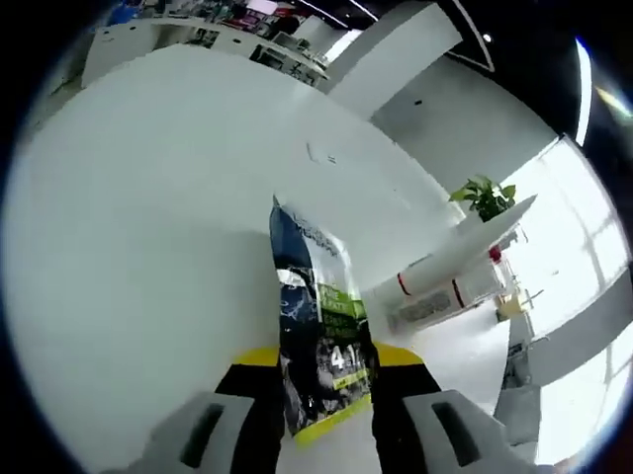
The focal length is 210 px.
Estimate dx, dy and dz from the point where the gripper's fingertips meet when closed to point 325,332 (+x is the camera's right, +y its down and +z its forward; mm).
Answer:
(3, -6, -16)

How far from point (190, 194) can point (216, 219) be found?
0.106ft

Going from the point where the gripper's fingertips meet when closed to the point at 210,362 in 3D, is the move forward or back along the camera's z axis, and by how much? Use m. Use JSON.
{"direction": "back", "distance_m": 0.033}

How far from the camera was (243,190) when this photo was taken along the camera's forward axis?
0.171 metres

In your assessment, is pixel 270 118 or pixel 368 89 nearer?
pixel 270 118

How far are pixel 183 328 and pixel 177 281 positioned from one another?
0.093 ft

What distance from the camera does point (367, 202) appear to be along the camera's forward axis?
0.308 metres

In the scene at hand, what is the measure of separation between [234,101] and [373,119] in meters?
3.142

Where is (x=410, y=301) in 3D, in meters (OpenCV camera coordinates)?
(0.078, 0.047, 0.177)

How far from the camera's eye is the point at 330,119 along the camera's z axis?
463 mm

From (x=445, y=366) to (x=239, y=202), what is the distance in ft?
1.034

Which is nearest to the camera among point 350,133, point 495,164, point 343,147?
point 343,147

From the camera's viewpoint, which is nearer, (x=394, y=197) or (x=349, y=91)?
(x=394, y=197)

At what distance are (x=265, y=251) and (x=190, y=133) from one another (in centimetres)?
15.7

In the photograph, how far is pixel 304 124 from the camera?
339 millimetres

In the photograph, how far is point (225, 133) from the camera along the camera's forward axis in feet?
0.636

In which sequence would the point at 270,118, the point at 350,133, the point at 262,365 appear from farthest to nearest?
1. the point at 350,133
2. the point at 270,118
3. the point at 262,365

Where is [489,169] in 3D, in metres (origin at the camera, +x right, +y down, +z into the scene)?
(1.799, -0.895, 1.656)

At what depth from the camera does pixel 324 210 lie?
22.9 cm

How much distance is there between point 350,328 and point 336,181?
0.220 metres

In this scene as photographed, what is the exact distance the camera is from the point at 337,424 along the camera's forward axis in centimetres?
10.9

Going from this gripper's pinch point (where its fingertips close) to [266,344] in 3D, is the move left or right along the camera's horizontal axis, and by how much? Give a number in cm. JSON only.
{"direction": "left", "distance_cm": 3.4}

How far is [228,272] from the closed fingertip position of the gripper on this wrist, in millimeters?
71

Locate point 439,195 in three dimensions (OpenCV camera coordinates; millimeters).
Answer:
(578, -282, 926)

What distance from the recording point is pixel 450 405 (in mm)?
47

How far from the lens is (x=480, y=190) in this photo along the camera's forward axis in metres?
0.734

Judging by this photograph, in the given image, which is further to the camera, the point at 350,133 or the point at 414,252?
the point at 350,133
